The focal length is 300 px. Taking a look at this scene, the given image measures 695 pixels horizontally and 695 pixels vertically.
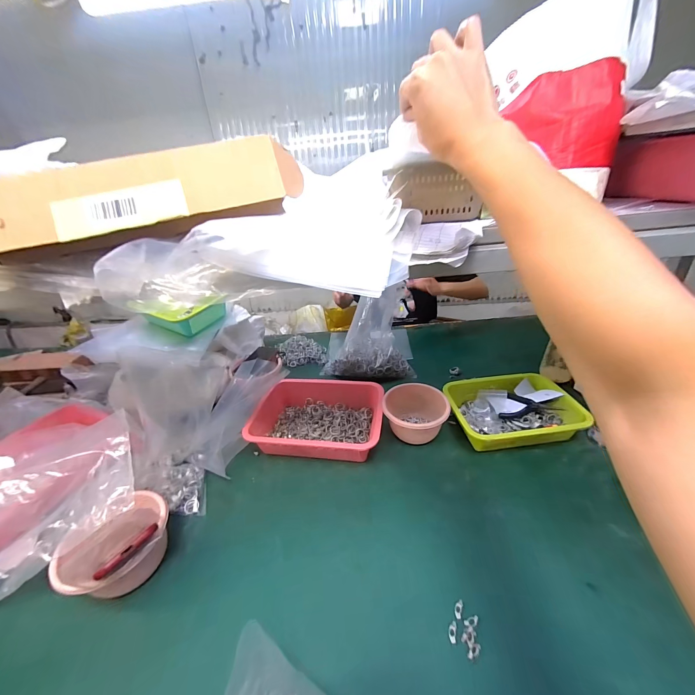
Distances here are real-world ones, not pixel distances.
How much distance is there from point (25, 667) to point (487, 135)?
86.7 cm

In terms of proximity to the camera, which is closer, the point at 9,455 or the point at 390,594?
the point at 390,594

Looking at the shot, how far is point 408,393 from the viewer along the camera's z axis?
2.482ft

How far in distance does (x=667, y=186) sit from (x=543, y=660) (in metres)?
0.672

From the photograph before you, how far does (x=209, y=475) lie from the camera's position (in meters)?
0.649

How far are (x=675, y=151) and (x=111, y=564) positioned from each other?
0.954 meters

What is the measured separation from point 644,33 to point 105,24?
2213mm

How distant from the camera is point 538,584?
44.0 centimetres

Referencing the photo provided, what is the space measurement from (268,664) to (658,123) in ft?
2.549

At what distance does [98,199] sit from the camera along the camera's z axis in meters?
0.335

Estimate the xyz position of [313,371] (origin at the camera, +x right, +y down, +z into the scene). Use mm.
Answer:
(-113, 80, 1005)

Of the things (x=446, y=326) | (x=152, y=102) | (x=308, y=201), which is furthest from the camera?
(x=152, y=102)

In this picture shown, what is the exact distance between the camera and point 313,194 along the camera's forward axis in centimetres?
40.3

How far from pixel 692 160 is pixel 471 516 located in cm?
62.2

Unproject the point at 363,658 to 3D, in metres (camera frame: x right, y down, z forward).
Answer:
(0.022, 0.437, 0.421)

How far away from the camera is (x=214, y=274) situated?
0.357 metres

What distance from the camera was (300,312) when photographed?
2041 mm

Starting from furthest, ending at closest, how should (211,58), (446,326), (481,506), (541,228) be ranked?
1. (211,58)
2. (446,326)
3. (481,506)
4. (541,228)

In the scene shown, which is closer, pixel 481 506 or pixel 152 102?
pixel 481 506

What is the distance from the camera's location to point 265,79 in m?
1.598

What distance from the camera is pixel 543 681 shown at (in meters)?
0.364

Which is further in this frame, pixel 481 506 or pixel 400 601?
pixel 481 506

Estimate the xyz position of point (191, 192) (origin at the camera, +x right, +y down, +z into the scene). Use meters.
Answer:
(-0.185, -0.184, 0.354)
